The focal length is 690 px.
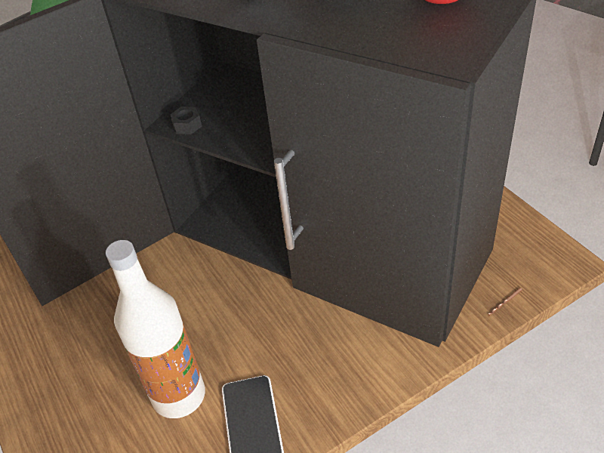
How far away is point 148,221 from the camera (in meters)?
1.133

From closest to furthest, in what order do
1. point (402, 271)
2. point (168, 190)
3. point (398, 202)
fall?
point (398, 202)
point (402, 271)
point (168, 190)

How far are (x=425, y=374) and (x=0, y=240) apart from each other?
0.762 m

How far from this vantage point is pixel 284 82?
2.578 ft

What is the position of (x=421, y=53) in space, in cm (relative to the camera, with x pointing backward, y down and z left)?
(-71.7, -17.9, -12.4)

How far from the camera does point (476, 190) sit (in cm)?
84.3

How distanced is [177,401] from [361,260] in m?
0.307

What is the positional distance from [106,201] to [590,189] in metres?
1.867

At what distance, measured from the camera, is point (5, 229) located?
974mm

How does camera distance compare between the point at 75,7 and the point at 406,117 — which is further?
the point at 75,7

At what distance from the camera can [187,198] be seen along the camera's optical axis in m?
1.180

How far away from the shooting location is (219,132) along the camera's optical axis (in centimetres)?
100.6

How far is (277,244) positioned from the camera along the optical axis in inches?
44.88

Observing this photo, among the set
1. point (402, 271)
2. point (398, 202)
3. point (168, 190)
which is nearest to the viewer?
point (398, 202)

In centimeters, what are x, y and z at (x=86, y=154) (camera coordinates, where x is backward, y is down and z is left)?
(-98.8, -10.3, 30.7)

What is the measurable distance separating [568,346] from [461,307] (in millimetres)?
1113

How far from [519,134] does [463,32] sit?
2.011 meters

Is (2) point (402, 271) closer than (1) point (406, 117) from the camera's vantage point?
No

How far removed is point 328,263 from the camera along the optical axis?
38.64 inches

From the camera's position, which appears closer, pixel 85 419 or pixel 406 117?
pixel 406 117

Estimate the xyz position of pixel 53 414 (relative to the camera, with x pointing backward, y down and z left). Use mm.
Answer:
(-960, 261, 345)

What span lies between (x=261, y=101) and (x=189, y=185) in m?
0.214

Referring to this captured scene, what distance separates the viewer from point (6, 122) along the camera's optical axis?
2.910ft
